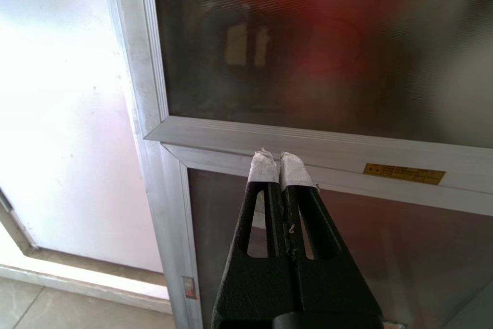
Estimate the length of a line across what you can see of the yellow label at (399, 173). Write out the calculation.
Physical size ≈ 9.0 cm
Opposite edges: (363, 170), (442, 178)
Size in pixels = √((442 - 363)² + (178 - 170)²) = 79 px
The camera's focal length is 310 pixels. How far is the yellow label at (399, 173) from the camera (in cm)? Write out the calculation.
Distance = focal length × physical size / size in pixels = 310 × 9.0 / 79 = 35.3 cm
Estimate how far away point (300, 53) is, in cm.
31.0
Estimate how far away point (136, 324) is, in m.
1.113
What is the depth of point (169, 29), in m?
0.318
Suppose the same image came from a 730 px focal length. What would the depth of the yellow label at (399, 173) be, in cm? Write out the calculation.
Distance = focal length × physical size / size in pixels = 730 × 9.0 / 79 = 83.2 cm
